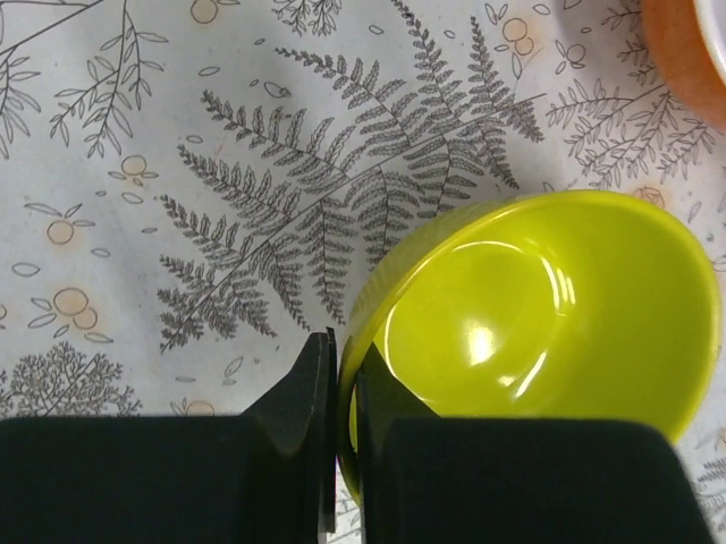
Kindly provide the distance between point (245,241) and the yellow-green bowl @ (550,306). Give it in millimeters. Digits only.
110
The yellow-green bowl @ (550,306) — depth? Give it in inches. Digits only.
6.9
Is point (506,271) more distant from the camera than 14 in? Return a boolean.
false
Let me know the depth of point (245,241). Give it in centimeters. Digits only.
17.1
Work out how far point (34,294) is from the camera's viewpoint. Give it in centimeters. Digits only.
16.4
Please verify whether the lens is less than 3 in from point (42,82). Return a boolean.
false
